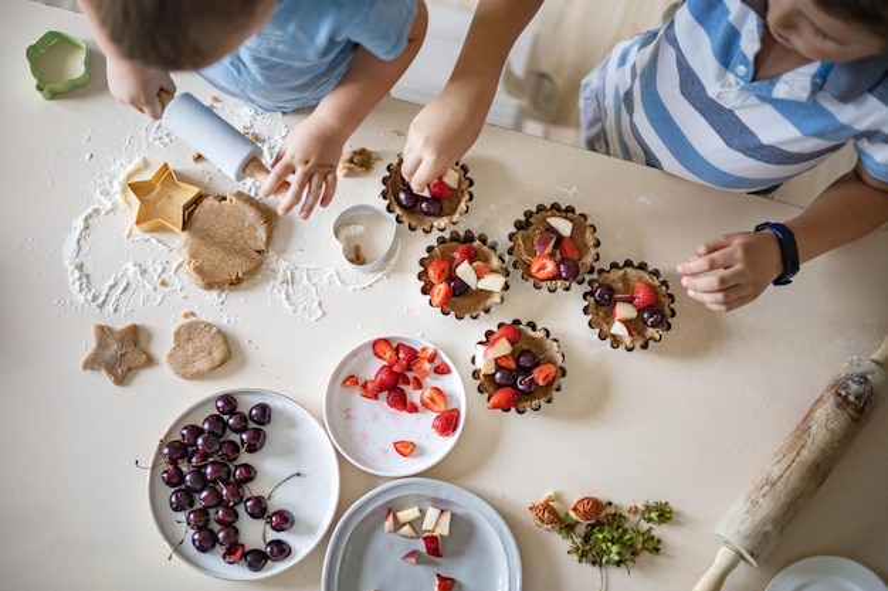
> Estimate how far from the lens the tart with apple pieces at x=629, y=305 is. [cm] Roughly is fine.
I'd say 112 cm.
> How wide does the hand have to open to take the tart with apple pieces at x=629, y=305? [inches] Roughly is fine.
Looks like 4 in.
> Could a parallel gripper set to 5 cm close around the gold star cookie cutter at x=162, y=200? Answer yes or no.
No
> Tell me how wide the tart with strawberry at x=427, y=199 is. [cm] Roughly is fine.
About 10 cm, judging by the image.
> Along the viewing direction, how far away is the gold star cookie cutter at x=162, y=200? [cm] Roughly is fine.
About 114 cm from the camera.
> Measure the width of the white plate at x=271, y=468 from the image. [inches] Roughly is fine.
Maybe 8 in.
